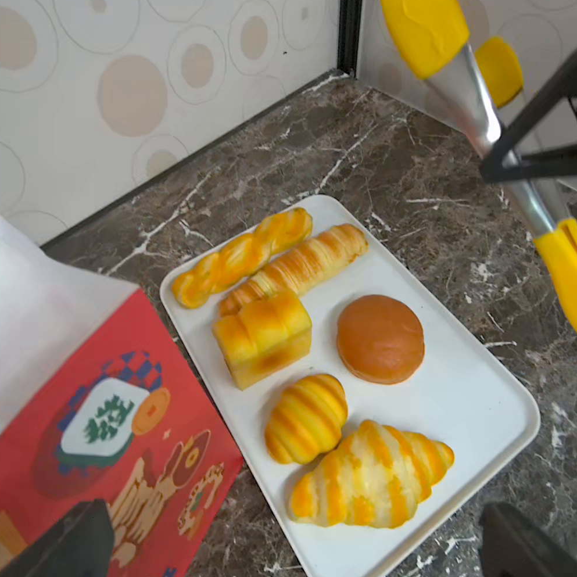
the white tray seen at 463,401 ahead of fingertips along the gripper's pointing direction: 252 millimetres
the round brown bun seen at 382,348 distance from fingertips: 310 millimetres
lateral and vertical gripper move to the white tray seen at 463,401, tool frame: Right by 175 millimetres, down by 184 millimetres
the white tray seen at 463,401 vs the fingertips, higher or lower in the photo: Higher
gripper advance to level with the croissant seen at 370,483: 163 millimetres
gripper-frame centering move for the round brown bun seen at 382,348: Right by 88 millimetres, down by 132 millimetres
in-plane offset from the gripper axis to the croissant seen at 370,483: Right by 64 millimetres, down by 190 millimetres
